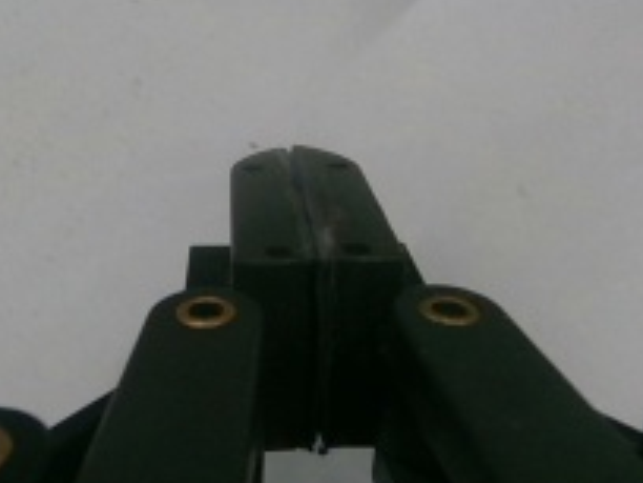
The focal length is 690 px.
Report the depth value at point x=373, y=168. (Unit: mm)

~136mm

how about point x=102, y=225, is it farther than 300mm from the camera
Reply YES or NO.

NO

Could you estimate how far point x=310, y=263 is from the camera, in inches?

~3.4in

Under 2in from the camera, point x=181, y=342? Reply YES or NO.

NO

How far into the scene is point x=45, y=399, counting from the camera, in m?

~0.117m

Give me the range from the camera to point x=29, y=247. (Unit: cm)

~13.3cm

